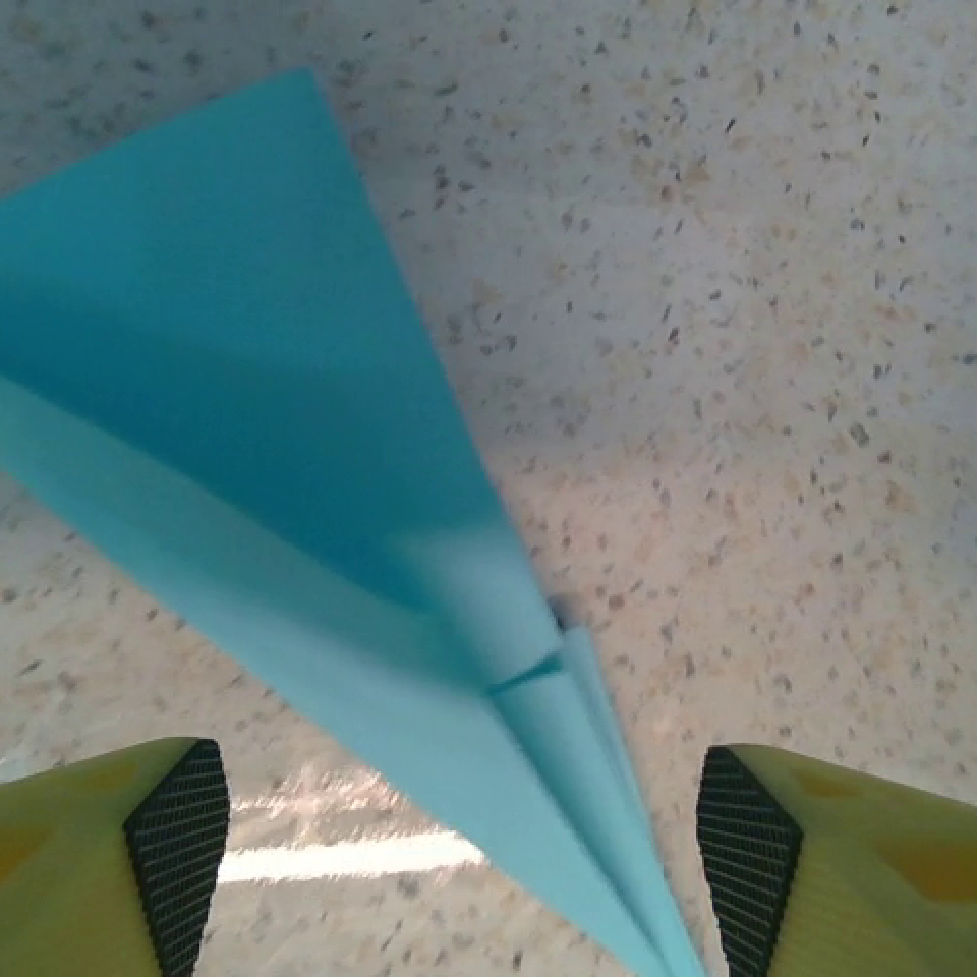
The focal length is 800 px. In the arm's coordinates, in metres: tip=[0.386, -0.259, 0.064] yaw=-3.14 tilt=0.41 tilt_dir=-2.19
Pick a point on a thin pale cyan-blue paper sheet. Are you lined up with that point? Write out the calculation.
Thin pale cyan-blue paper sheet: at (174, 334)
Going straight down, the gripper lands at: (398, 648)
Gap right in the picture ≈ -0.035 m
Gap up in the picture ≈ 0.054 m
Picture right, in the arm's axes = (cos(yaw), sin(yaw)) = (cos(-3.14), sin(-3.14)) = (-1.000, -0.002)
Picture up, in the arm's axes = (-sin(yaw), cos(yaw)) = (0.002, -1.000)
Move = gap right × picture right + gap up × picture up = -0.035 × (-1.000, -0.002) + 0.054 × (0.002, -1.000) = (0.035, -0.054) m
New position = tip + move = (0.386, -0.259) + (0.035, -0.054) = (0.421, -0.313) m
Length of the move = √(0.035² + (-0.054)²) = 0.064 m
Lined up (within 0.02 m)? 0.064 ≥ 0.02, so no
